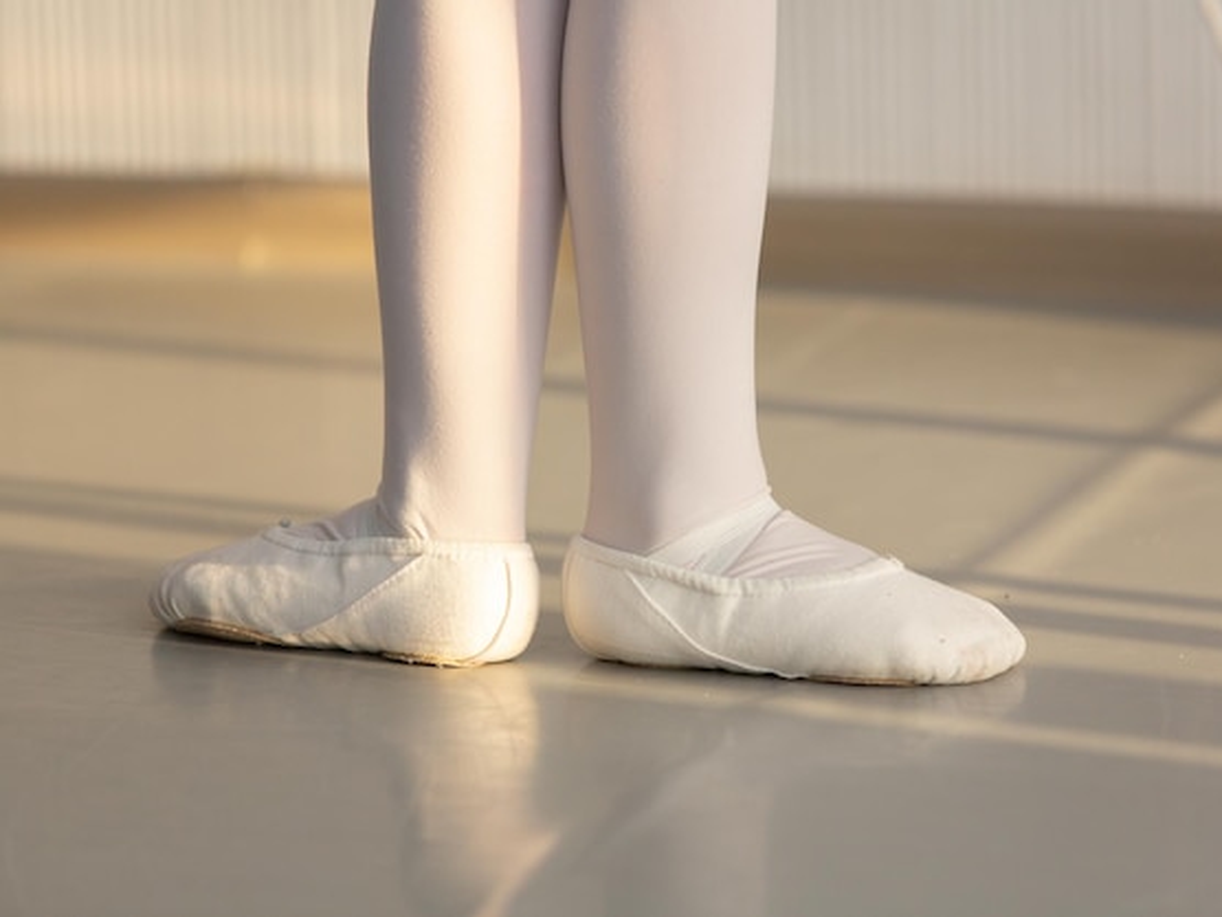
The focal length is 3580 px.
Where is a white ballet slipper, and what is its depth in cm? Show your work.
Position in the image: (783, 621)
Endpoints: (563, 599), (1025, 643)
Span in pixels = sqrt((1025 - 563)^2 + (643 - 599)^2) = 464 px
True span ≈ 18.5 cm
Distance = focal length * true span / span in pixels = 3580 * 18.5 / 464 = 142.7 cm
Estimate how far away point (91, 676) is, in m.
1.427
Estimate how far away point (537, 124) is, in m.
1.444
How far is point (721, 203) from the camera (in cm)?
143.0
